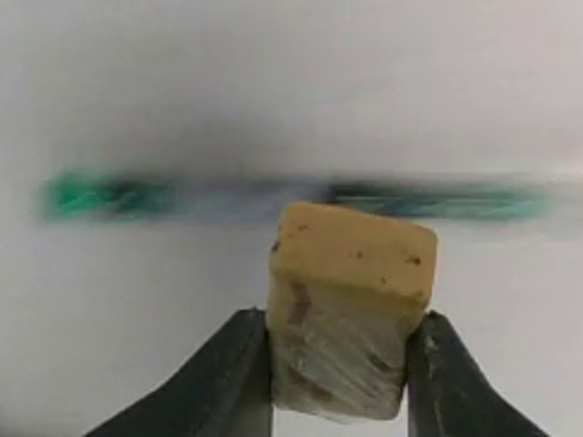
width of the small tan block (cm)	2.1
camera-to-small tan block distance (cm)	12.8
